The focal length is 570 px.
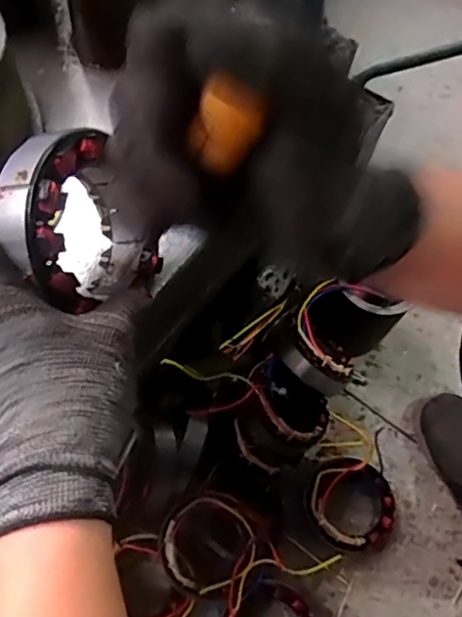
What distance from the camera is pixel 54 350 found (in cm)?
25.6

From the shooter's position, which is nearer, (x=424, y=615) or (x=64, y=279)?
(x=64, y=279)

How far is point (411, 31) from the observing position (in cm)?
137.8

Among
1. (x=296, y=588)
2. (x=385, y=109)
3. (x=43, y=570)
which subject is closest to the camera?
(x=43, y=570)

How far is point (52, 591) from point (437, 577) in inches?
26.35

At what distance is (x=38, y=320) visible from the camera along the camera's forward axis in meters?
0.265

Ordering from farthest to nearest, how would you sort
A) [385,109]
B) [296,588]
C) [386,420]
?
[386,420] → [385,109] → [296,588]

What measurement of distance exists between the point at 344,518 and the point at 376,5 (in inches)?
47.00

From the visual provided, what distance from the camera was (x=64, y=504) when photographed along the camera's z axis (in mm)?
220

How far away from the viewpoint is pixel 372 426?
2.718 ft

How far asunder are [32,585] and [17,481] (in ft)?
0.134

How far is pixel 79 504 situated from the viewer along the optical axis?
223 millimetres

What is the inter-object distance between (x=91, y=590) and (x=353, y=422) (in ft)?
2.163

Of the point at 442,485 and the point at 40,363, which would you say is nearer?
the point at 40,363

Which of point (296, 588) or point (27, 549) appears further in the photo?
point (296, 588)

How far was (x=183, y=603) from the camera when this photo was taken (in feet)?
2.172

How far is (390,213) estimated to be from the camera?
255 millimetres

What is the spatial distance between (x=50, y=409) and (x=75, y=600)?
7.6cm

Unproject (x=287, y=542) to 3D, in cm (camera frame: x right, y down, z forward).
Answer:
(7.3, 30.4, 74.3)

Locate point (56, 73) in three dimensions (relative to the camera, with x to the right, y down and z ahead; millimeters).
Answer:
(-147, -196, 471)

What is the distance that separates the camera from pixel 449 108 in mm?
1168

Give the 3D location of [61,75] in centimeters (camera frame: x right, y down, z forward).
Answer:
(-14.3, -19.5, 47.1)

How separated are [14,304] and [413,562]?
2.205 ft
